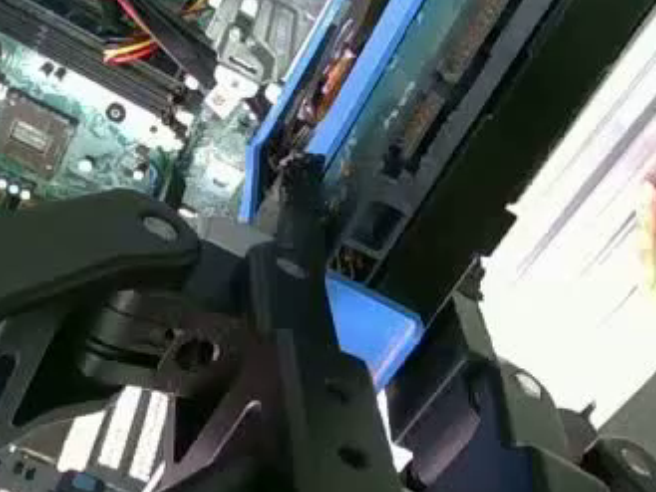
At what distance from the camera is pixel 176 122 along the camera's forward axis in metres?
0.446

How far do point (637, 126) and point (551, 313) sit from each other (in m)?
0.137

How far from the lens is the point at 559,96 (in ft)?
0.386

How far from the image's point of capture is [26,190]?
0.474 meters

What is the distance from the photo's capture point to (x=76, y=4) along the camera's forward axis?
418 millimetres

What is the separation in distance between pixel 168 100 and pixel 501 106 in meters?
0.349

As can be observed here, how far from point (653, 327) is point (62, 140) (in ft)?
1.291

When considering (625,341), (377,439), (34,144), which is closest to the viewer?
(377,439)

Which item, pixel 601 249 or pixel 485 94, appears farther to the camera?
pixel 601 249

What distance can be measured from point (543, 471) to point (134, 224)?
62mm

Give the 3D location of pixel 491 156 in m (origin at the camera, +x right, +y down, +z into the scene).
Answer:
(0.025, -0.014, 0.123)

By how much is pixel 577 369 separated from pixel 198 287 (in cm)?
50.1

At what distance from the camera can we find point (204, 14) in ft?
1.259

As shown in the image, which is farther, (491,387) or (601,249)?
(601,249)

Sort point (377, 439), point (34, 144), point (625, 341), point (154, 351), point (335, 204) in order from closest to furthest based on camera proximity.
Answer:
1. point (377, 439)
2. point (154, 351)
3. point (335, 204)
4. point (34, 144)
5. point (625, 341)

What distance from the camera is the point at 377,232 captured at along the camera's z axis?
0.134 meters

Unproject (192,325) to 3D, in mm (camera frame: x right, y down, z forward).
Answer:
(-20, 12, 113)

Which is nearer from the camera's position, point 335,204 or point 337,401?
point 337,401

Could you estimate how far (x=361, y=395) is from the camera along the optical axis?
9.3 cm

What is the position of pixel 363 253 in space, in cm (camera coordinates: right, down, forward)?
(0.6, 0.1, 13.2)

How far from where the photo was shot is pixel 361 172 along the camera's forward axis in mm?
137

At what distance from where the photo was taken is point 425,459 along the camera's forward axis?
0.423ft
